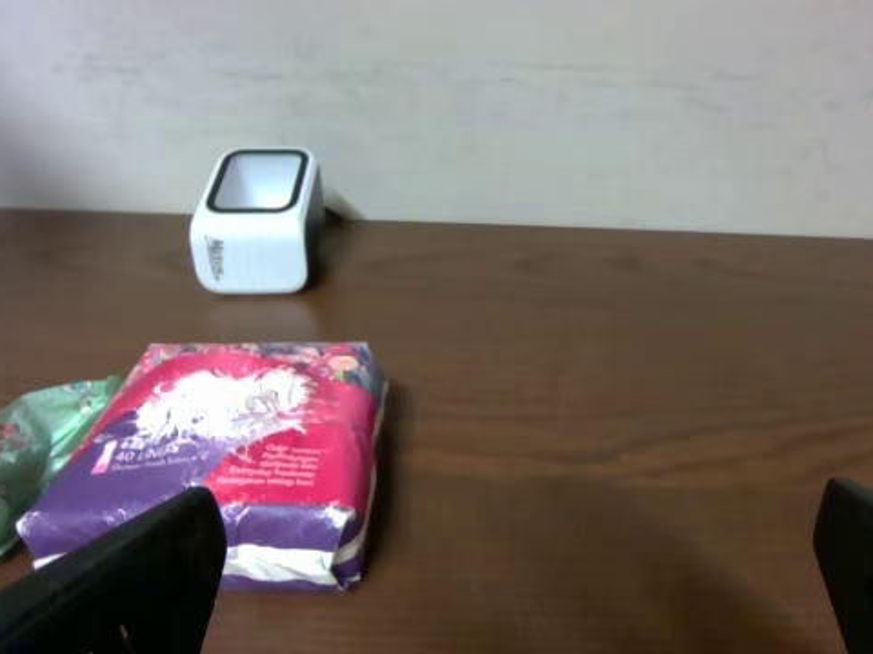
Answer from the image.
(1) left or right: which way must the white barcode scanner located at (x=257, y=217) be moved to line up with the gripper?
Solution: right
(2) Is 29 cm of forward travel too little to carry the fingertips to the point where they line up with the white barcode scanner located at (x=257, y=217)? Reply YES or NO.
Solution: YES
